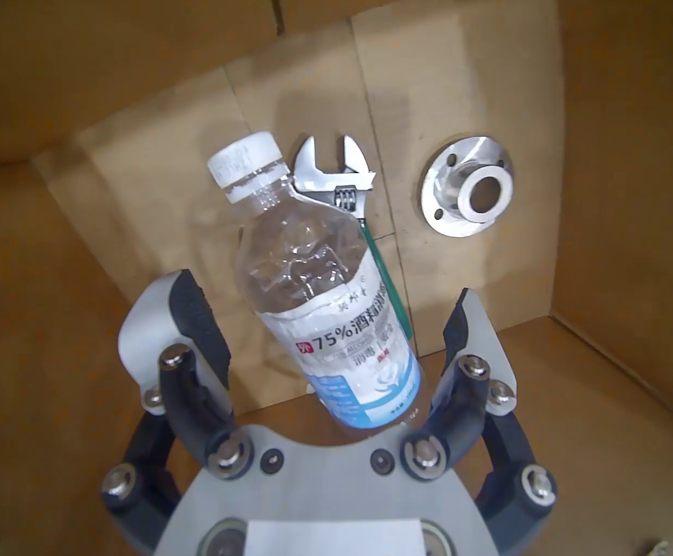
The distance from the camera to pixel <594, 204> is 5.8 inches.
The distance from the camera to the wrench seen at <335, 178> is 5.4 inches.
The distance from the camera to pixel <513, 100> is 5.5 inches.
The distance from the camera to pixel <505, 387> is 3.1 inches.
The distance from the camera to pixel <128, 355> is 3.0 inches.
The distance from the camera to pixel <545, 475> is 2.4 inches.
